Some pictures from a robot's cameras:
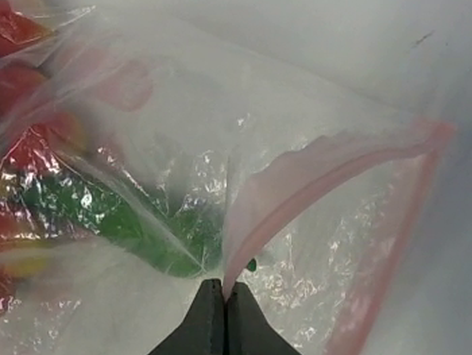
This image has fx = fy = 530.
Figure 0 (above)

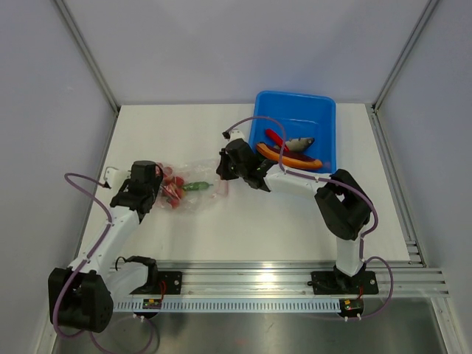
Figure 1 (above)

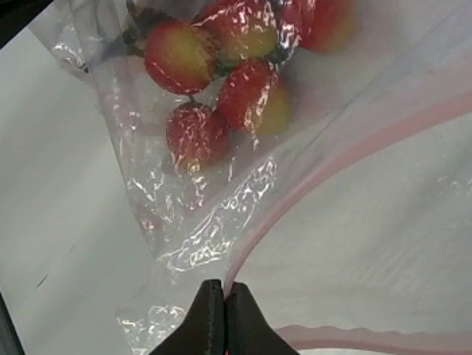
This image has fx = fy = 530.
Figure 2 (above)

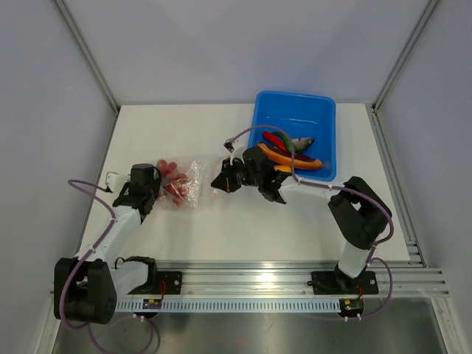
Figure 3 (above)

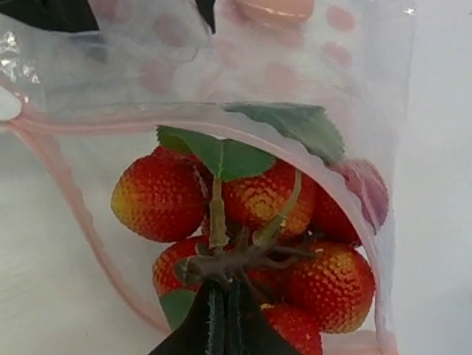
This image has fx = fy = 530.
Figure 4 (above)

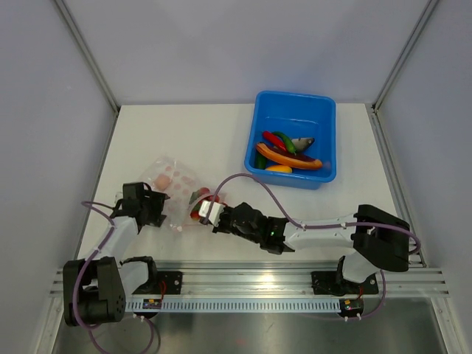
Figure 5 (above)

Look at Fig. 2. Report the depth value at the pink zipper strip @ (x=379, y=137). around 25.4 centimetres
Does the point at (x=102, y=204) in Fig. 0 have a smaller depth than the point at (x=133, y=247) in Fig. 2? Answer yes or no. yes
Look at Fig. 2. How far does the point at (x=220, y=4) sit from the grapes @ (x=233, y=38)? around 1.8 centimetres
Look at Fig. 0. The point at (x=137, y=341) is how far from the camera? around 25.3 centimetres
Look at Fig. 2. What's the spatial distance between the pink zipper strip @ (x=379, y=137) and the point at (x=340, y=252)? around 5.8 centimetres
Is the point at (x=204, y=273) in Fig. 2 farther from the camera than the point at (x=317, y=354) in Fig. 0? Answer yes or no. yes
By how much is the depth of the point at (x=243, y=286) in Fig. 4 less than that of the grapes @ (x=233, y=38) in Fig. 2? 13.7 centimetres
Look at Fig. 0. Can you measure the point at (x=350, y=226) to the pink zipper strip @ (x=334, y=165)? around 2.7 centimetres
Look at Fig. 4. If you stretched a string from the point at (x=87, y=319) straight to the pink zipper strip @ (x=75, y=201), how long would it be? around 6.3 centimetres
